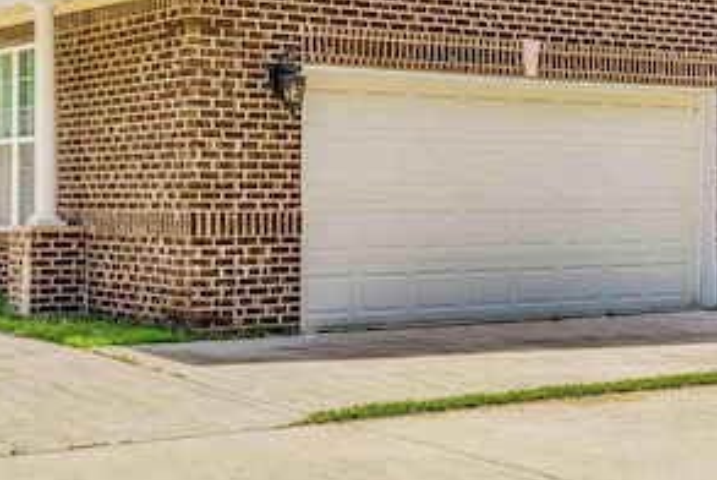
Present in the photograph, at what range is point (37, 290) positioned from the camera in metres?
13.8

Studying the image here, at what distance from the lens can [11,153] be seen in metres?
15.8

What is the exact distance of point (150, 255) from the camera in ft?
42.9

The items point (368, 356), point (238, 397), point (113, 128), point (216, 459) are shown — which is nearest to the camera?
point (216, 459)

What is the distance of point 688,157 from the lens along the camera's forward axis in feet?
51.2

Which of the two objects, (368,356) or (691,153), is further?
(691,153)

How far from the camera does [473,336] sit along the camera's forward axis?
12813mm

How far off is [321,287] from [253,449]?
5520 mm

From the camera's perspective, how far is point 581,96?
48.8ft

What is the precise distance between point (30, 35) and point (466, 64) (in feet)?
14.9

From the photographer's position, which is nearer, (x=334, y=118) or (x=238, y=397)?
(x=238, y=397)

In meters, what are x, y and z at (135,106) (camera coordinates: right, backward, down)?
(-1.98, -13.16, -1.19)

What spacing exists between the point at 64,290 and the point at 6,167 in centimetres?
264

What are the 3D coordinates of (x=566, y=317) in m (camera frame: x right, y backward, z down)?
(2.05, -14.72, 0.76)

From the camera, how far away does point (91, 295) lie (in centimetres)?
1390

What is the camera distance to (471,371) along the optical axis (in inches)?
418

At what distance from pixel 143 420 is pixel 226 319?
13.5 ft

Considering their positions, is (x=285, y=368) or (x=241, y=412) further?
(x=285, y=368)

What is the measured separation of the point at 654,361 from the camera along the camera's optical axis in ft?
36.9

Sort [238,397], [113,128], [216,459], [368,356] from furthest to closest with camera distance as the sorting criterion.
[113,128], [368,356], [238,397], [216,459]

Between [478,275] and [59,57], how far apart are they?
460cm

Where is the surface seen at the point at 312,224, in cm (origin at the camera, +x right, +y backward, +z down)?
(-41, -1315, -14)

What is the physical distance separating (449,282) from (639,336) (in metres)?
2.00
